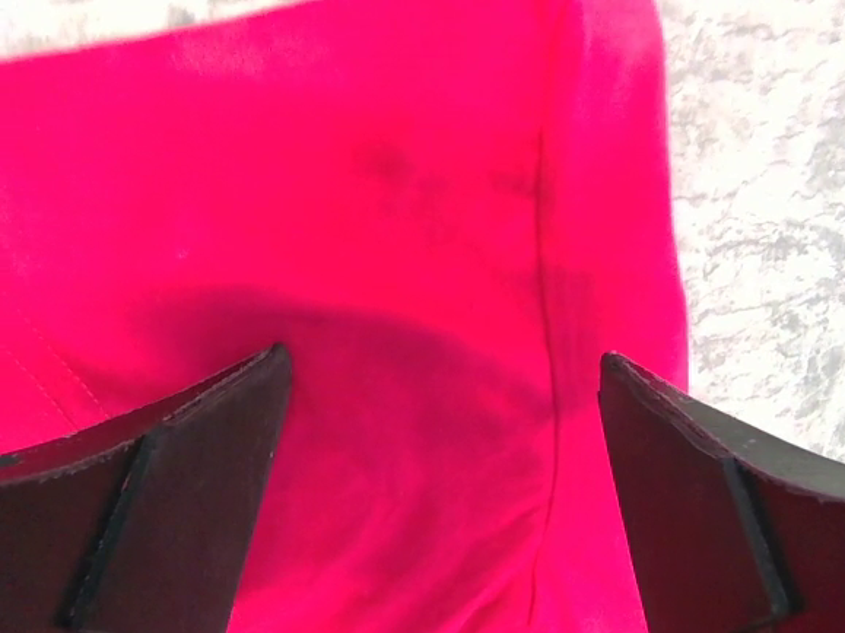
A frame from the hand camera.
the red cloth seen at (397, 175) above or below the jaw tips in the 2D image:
above
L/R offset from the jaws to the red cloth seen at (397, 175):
1.4 cm to the left
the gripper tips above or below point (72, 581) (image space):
above
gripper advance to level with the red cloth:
5.0 cm
